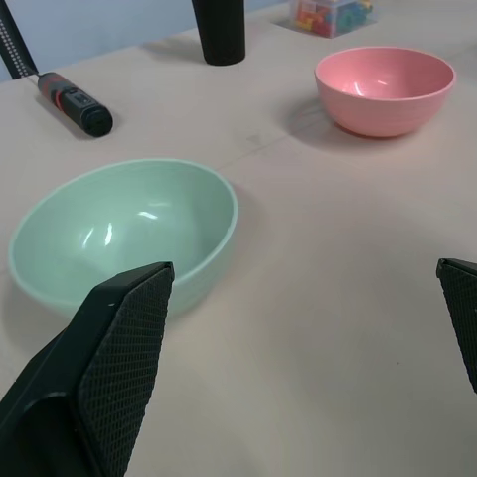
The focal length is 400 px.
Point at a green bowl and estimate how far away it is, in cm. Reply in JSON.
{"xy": [123, 231], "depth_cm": 29.4}
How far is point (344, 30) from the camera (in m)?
0.638
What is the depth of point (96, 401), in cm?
6.0
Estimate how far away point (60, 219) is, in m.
0.276
